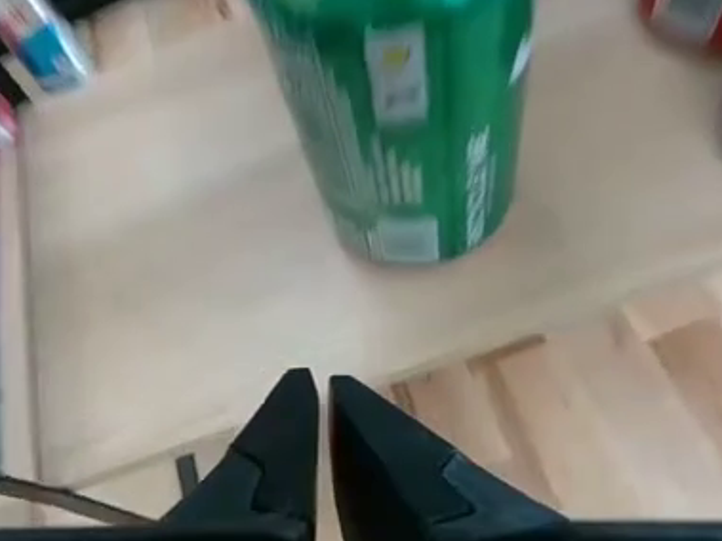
Give me the depth of the surface at (31, 320).
Options: 23.2 centimetres | 16.2 centimetres | 7.9 centimetres | 11.3 centimetres
23.2 centimetres
Depth of the surface at (652, 220) from the viewer?
Options: 21.2 centimetres | 42.2 centimetres
21.2 centimetres
More than 65 centimetres between the camera and the surface at (37, 181)?
Options: Yes | No
No
Need depth of the surface at (216, 126) from the camera.
Options: 120.7 centimetres | 256.9 centimetres | 56.7 centimetres | 26.7 centimetres
26.7 centimetres
Figure out whether the surface at (690, 391) or the surface at (25, 538) is nearer the camera.
Options: the surface at (25, 538) | the surface at (690, 391)
the surface at (25, 538)
Tell me how far into the scene the surface at (429, 461) sits, measured from the camera.
Options: 7.3 centimetres | 3.9 centimetres | 2.1 centimetres
7.3 centimetres
